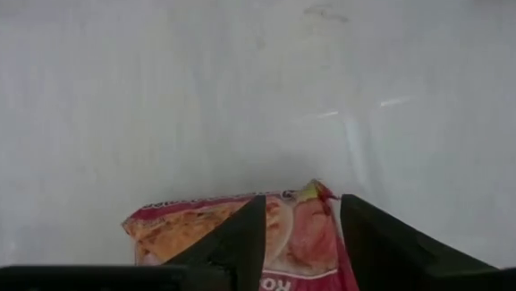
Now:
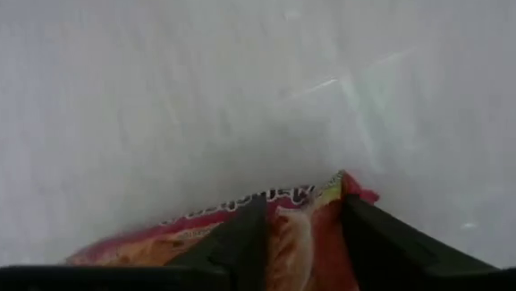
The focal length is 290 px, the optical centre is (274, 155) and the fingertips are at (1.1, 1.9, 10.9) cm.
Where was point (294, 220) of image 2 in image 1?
[282, 207]
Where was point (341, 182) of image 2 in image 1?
[314, 186]
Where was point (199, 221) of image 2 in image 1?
[216, 202]
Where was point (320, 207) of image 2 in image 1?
[301, 202]
